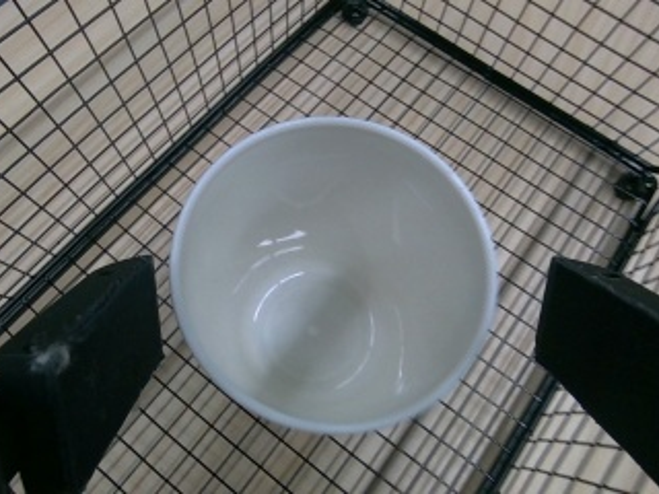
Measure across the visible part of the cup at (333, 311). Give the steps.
True size ~ 7.2 cm
Opposite edges: (333, 118), (333, 433)
Size in pixels = 433 - 118 = 315 px
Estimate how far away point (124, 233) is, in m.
0.21
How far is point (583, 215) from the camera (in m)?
0.23
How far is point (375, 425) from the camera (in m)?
0.09
